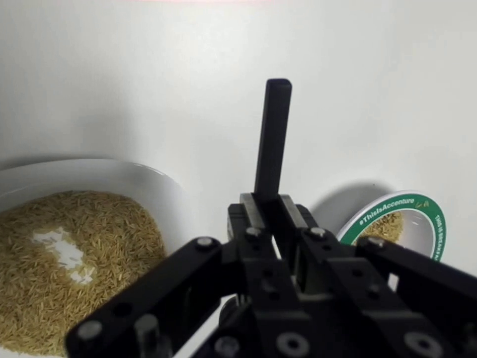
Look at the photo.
Q1. Report the depth value at the brown rice.
A1. 0.289 m

Q2. Length of the spoon (longest side)?
A2. 0.055 m

Q3. Is the spoon's width under 0.028 m?
A3. yes

Q4. Which is closer to where the photo was taken from, the spoon or the white dish?
A4. the spoon

